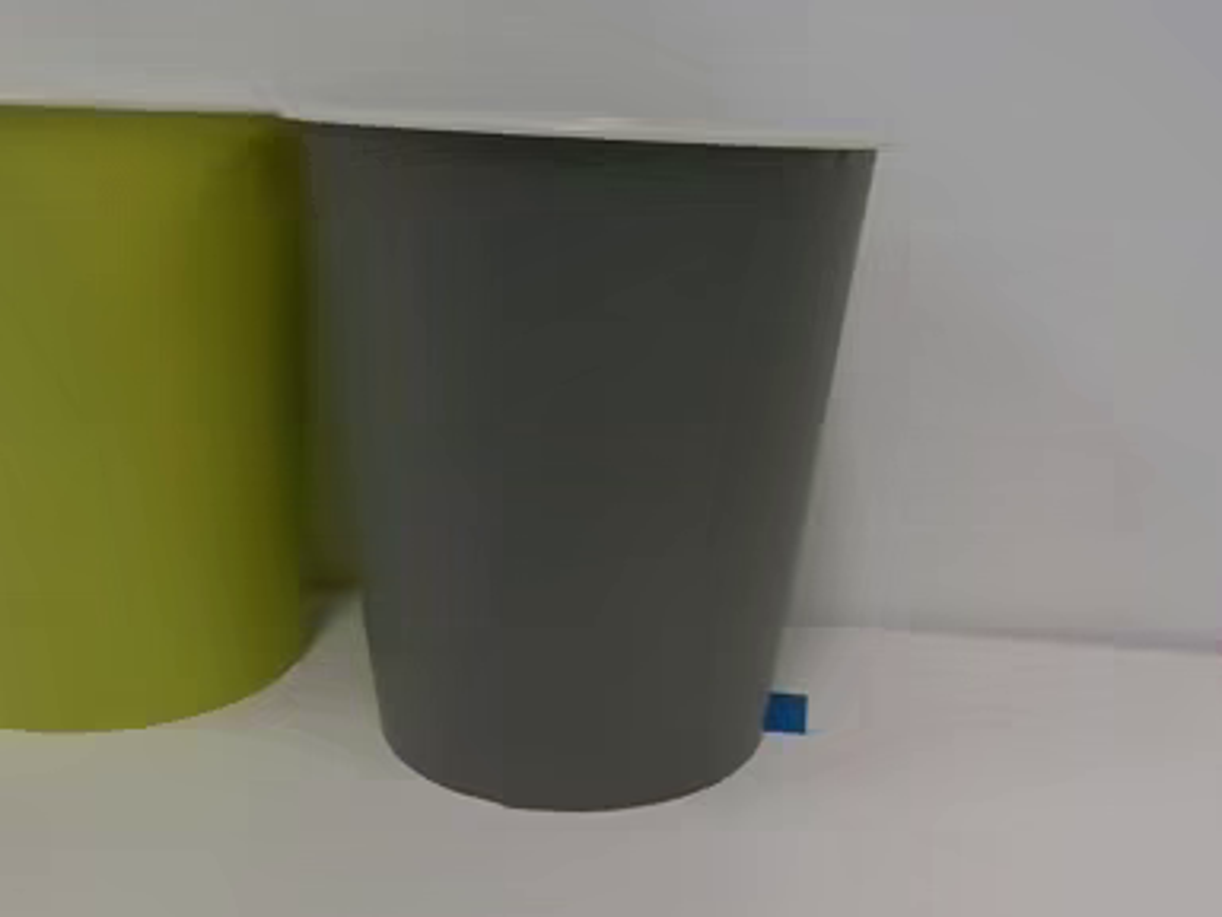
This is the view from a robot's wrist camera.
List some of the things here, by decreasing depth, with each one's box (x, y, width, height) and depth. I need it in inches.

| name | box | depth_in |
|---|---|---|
| blue tape piece | [764, 691, 44, 45] | 21.1 |
| gray cup | [306, 124, 569, 685] | 14.9 |

